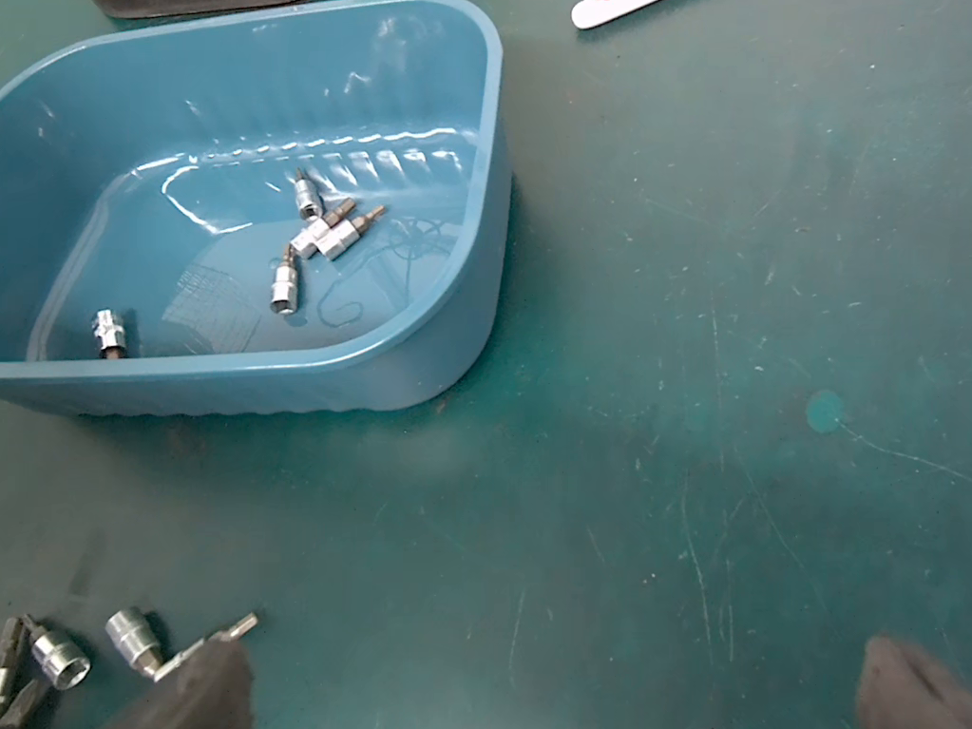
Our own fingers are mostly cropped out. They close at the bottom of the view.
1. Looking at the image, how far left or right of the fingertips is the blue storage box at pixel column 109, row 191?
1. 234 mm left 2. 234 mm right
1.
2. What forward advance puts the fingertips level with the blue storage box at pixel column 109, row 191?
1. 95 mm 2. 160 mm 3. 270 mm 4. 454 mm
3.
